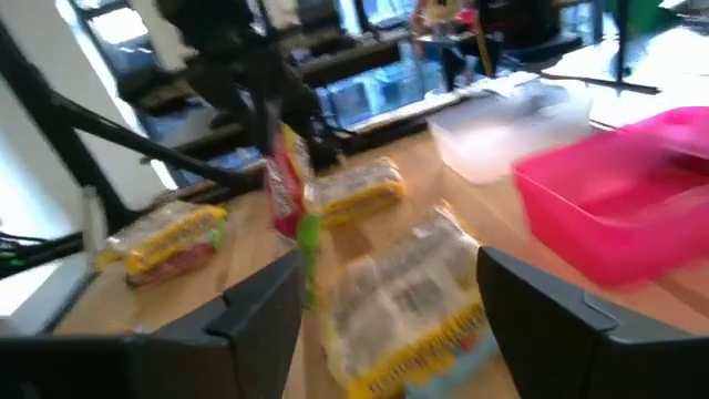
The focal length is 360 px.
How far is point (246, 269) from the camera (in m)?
0.437
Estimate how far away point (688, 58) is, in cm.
278.0
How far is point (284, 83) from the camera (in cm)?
30.2
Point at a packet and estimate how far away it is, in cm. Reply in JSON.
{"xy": [402, 314], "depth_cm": 22.6}
